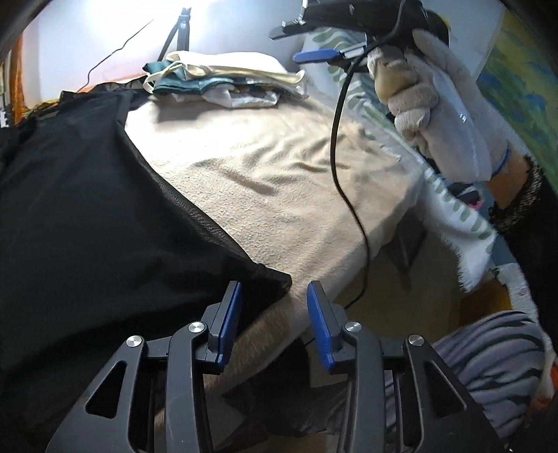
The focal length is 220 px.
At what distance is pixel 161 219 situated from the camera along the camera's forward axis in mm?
135

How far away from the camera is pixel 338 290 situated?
0.544ft

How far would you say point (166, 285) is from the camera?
109mm

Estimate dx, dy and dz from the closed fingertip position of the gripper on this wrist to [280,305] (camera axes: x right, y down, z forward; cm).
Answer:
(0.4, 1.3, 0.1)

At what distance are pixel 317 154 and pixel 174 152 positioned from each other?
0.173 m

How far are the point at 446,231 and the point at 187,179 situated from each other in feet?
2.215

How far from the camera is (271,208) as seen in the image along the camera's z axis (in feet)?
0.594

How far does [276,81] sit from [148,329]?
0.417 metres

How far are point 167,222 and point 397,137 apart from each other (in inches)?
25.12

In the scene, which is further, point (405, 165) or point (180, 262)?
point (405, 165)

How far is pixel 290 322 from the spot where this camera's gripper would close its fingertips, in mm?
27

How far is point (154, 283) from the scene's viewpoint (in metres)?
0.108

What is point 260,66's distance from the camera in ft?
1.042

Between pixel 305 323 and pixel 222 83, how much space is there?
33.0 centimetres

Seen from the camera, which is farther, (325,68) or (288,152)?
(325,68)

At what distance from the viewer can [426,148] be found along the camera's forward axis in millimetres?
143

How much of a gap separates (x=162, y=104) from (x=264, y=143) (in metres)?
0.183

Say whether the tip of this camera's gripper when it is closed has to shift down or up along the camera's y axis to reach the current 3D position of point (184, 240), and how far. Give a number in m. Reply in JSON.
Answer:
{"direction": "up", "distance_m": 0.029}

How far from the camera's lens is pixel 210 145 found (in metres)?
0.213

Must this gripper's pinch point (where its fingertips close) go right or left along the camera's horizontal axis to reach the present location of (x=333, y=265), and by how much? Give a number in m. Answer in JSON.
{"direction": "right", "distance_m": 0.047}

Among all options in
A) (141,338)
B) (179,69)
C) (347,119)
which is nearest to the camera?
(141,338)

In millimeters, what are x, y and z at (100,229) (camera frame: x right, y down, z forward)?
(-125, -1, 115)

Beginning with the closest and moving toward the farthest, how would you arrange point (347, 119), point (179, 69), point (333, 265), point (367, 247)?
point (333, 265)
point (367, 247)
point (179, 69)
point (347, 119)

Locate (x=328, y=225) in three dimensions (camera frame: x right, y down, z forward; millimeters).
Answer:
(49, -4, 189)

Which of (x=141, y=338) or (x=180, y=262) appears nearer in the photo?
(x=141, y=338)

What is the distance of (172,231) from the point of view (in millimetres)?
131

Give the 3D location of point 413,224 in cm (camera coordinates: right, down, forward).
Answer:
(66.3, -2.9, 86.5)
